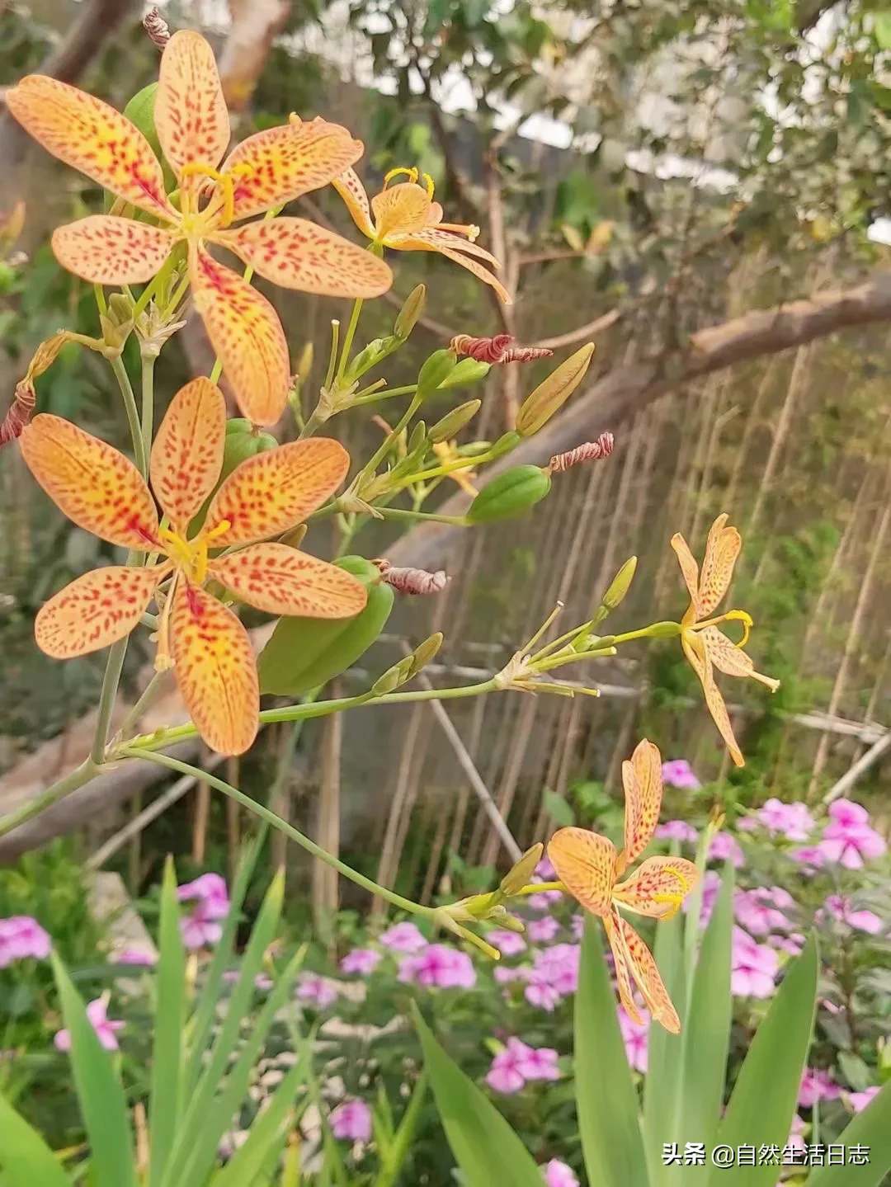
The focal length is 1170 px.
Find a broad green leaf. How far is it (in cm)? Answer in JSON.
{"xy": [665, 1048], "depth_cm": 32.3}
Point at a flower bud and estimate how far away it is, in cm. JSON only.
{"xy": [553, 392], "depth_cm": 19.7}
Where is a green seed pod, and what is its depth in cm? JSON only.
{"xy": [324, 638], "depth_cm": 16.6}
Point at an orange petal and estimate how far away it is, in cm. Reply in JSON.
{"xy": [243, 337], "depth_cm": 13.6}
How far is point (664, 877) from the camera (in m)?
0.22
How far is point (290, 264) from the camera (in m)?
0.15
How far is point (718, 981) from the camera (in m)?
0.33
